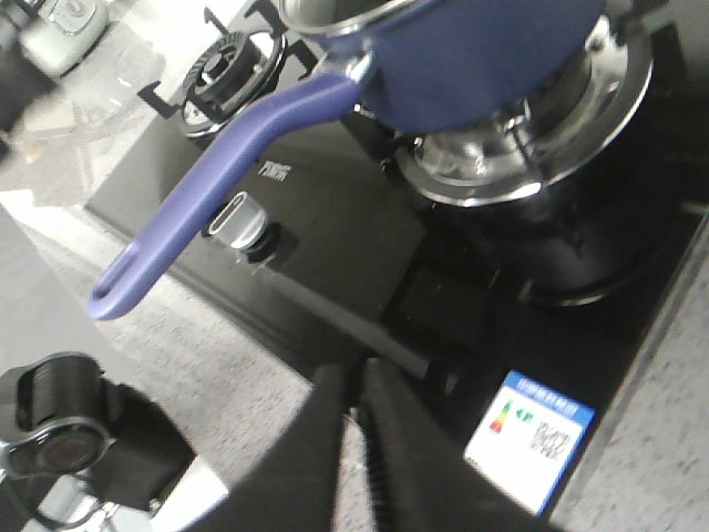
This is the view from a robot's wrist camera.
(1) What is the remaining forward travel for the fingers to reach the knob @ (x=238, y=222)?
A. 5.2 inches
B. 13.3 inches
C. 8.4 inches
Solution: B.
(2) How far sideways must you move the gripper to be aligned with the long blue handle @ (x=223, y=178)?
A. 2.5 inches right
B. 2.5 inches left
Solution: B.
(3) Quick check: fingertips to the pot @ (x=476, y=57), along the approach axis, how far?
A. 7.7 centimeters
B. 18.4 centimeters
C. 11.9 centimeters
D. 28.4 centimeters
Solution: B.
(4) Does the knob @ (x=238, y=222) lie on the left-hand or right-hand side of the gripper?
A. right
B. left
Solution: B.
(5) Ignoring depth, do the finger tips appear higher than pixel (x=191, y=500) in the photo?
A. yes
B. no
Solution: A.
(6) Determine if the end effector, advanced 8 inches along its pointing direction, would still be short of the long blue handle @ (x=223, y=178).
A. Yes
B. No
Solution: B.
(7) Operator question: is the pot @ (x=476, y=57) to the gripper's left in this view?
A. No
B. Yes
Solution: A.
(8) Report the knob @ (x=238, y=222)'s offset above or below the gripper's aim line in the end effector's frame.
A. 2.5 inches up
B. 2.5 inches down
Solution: B.
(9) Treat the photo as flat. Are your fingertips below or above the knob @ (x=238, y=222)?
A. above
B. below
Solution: B.
